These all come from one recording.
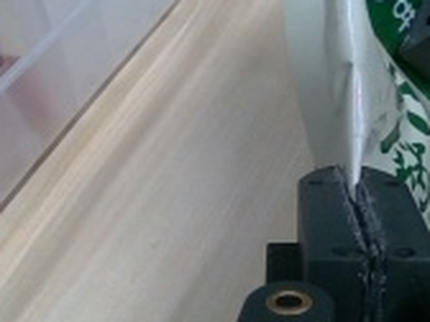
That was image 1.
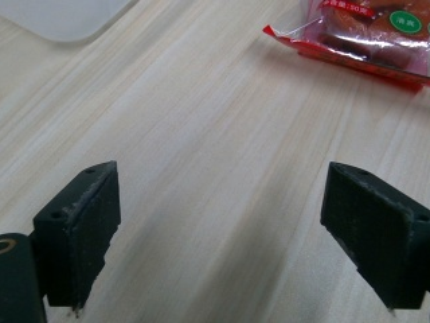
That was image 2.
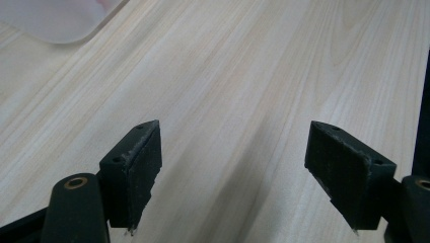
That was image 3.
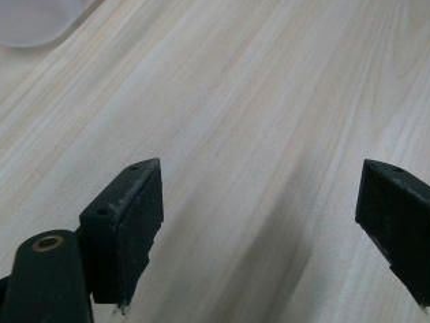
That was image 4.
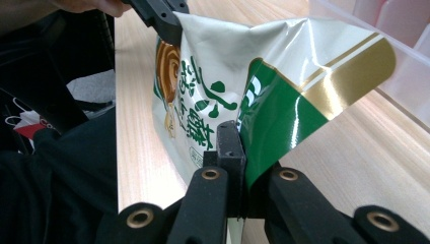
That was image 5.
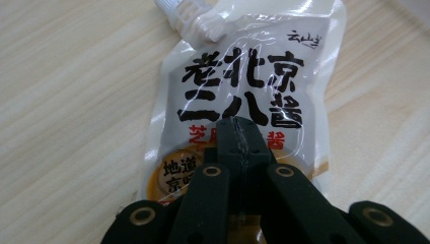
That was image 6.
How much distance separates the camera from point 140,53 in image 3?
15.0 cm.

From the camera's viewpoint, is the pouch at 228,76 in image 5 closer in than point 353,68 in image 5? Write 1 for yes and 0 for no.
0

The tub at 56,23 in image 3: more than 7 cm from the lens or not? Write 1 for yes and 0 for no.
1

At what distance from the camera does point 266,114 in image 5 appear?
7.1 cm.

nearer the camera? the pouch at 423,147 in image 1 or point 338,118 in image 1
Point 338,118 in image 1.

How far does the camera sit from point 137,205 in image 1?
21.3 cm.

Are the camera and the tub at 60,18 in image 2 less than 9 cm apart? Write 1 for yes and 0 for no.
0

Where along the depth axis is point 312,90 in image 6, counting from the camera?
10.2 cm.

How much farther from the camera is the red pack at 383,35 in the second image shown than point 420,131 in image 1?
2.5 cm.

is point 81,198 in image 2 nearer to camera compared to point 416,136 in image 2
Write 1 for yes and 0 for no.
1

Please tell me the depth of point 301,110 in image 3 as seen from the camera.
14.7 cm.

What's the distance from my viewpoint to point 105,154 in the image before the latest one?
26.0 cm.

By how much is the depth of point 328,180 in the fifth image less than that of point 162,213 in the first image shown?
6.4 cm.

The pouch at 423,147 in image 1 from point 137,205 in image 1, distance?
11.5 cm.

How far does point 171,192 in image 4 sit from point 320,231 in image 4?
6.6 cm.

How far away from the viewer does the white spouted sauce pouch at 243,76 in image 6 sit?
9.3 cm.

